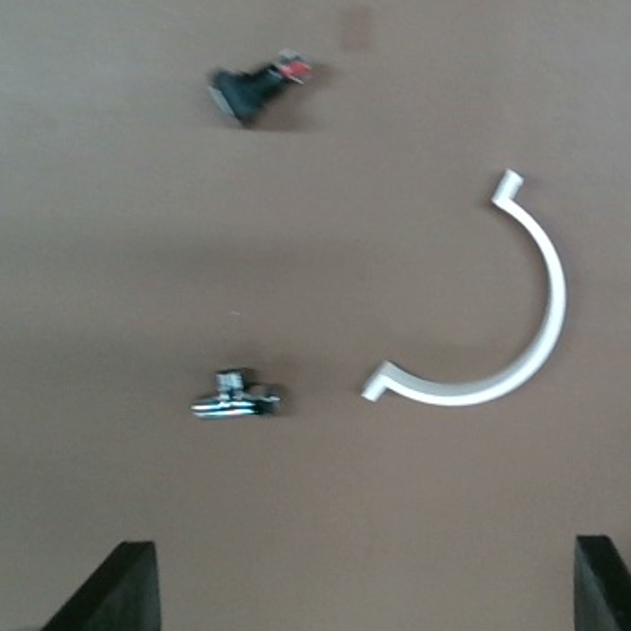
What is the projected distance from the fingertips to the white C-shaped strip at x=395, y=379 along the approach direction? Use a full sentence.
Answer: Along the gripper's pointing direction, the white C-shaped strip at x=395, y=379 lies ahead of the fingertips by 14 in.
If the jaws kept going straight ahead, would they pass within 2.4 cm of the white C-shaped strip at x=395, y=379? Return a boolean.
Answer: False
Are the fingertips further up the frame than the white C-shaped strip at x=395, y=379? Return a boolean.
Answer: False.
